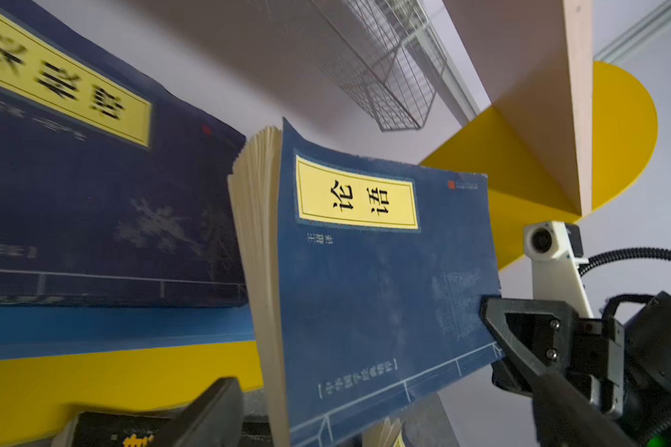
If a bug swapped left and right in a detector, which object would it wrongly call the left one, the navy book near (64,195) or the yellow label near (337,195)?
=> The yellow label
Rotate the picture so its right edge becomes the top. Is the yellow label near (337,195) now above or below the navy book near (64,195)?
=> Above
